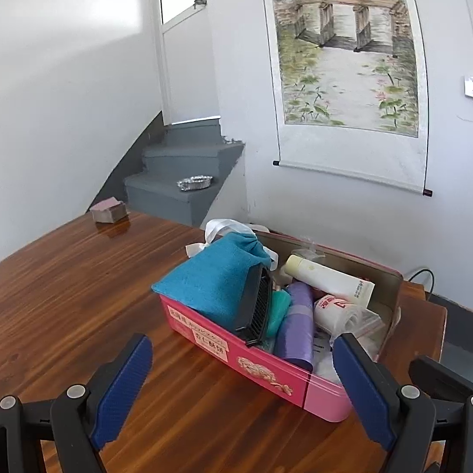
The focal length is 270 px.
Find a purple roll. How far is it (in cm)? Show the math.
Pixel: (295, 327)
Opposite edges: (281, 325), (314, 327)
Apparent size = √((314 - 281)² + (327 - 325)²) = 33 px
Actual size ≈ 3.1 cm
Distance from the camera = focal length × actual size / apparent size = 270 × 3.1 / 33 = 25.4 cm
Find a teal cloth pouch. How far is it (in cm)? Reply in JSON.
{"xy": [214, 279], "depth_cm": 27.3}
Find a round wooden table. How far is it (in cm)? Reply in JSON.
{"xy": [27, 322], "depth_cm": 35.1}
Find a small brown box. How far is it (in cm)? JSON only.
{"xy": [109, 209], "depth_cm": 65.0}
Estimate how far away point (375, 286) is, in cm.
30.7
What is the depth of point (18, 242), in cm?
141.3
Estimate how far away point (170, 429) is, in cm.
21.3
